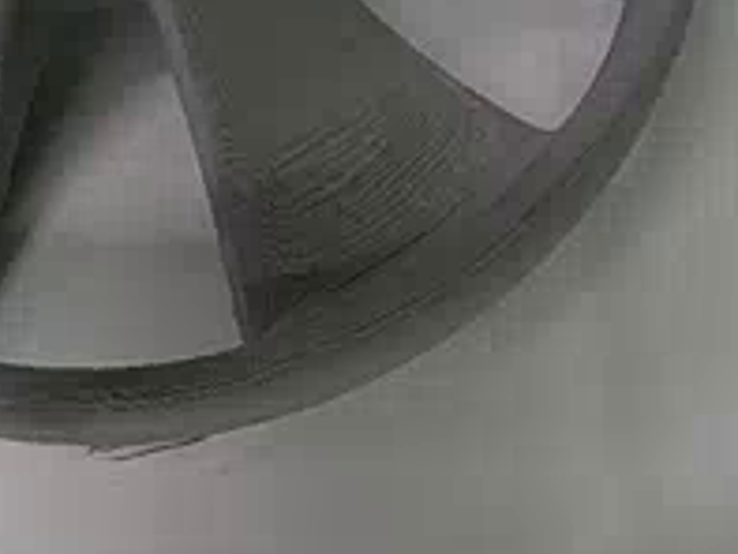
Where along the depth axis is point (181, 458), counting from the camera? 0.202 m
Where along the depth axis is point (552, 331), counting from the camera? 0.213 m
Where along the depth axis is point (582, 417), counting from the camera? 0.208 m
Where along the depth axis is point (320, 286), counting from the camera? 0.198 m
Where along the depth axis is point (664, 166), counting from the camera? 0.226 m
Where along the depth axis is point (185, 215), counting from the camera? 0.216 m
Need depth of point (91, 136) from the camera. 0.221 m
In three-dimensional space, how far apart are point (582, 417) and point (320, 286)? 0.076 m
